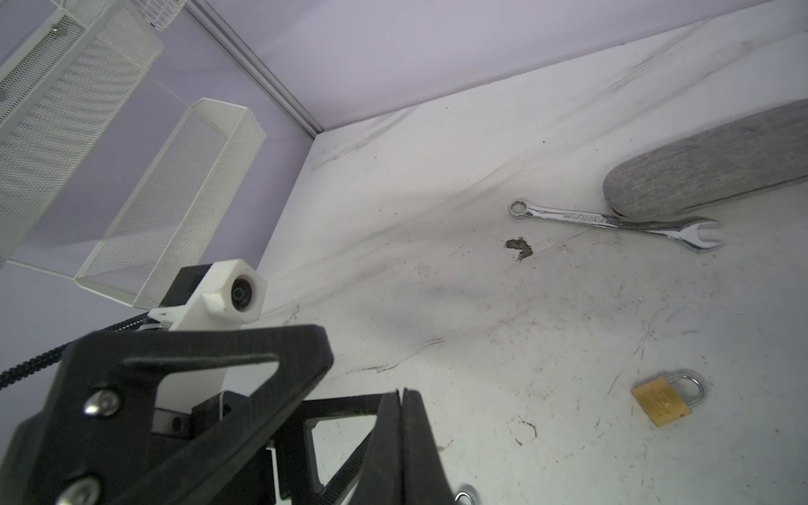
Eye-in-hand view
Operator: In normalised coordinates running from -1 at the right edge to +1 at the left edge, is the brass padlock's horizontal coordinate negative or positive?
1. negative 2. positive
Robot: 1
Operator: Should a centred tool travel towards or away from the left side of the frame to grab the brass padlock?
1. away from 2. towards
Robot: 1
